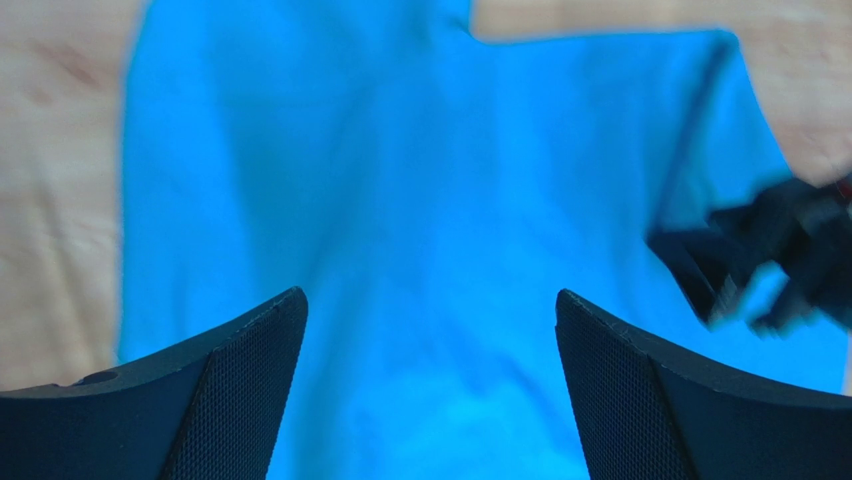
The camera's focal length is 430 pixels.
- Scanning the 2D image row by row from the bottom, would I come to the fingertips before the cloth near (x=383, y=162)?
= yes
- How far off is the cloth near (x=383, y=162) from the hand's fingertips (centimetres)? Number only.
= 12.4
